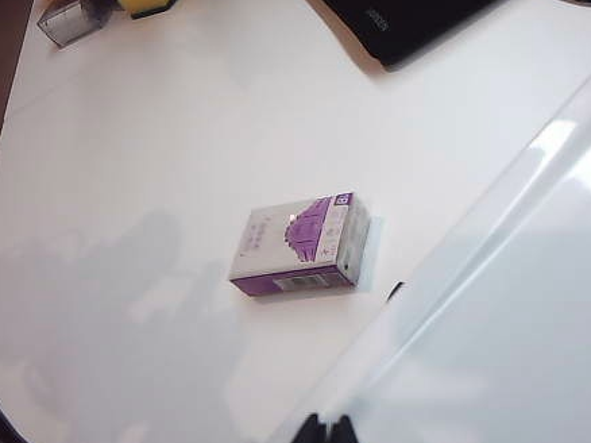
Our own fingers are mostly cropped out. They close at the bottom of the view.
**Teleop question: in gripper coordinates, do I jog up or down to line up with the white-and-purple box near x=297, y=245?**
It's down.

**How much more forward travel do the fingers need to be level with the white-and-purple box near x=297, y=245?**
Still 226 mm.

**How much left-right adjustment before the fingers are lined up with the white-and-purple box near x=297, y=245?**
Best guess: 48 mm left.

